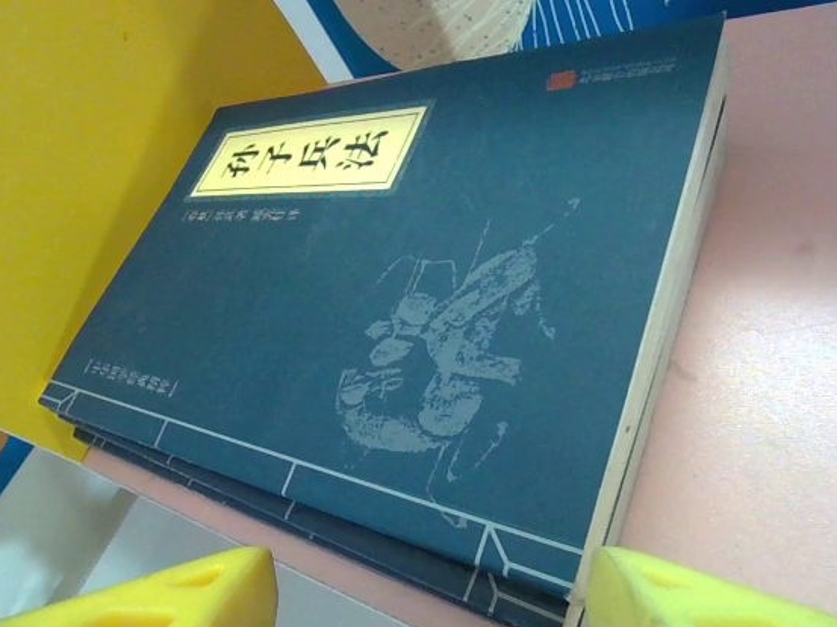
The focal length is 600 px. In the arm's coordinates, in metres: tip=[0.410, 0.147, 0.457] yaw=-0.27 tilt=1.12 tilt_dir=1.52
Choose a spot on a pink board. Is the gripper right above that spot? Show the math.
Pink board: at (805, 349)
Spot straight below the gripper: (482, 607)
Gap right in the image ≈ 0.070 m
Gap up in the image ≈ 0.047 m
Image right, in the arm's axes = (cos(yaw), sin(yaw)) = (cos(-0.27), sin(-0.27)) = (0.964, -0.267)
Image up, in the arm's axes = (-sin(yaw), cos(yaw)) = (0.267, 0.964)
Move = gap right × image right + gap up × image up = 0.070 × (0.964, -0.267) + 0.047 × (0.267, 0.964) = (0.080, 0.027) m
New position = tip + move = (0.410, 0.147) + (0.080, 0.027) = (0.490, 0.174) m
Distance to move = √(0.080² + 0.027²) = 0.084 m
Lined up (within 0.02 m)? 0.084 ≥ 0.02, so no
